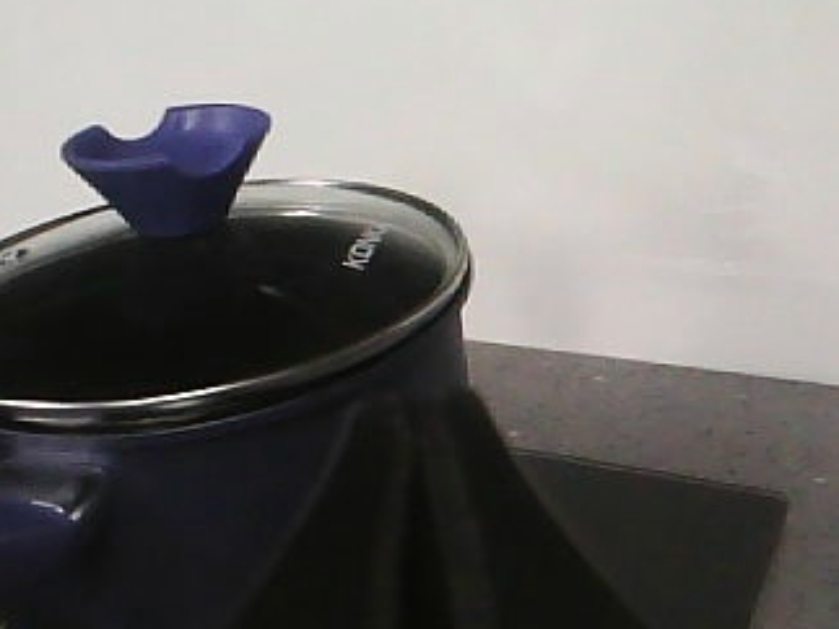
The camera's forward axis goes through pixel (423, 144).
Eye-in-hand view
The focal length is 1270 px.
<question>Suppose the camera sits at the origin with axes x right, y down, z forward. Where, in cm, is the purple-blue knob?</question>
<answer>[-7.0, 1.0, 35.6]</answer>
